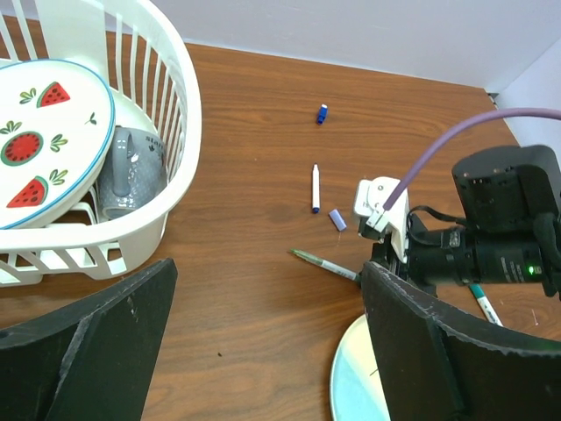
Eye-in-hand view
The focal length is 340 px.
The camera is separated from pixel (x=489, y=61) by 0.766 m.
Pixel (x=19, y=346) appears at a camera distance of 0.060 m.
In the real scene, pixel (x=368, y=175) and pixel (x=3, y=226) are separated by 0.464 m, point to point.
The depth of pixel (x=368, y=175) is 0.555 m.
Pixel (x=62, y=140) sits 0.328 m from the camera.
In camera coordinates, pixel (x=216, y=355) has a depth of 0.354 m.
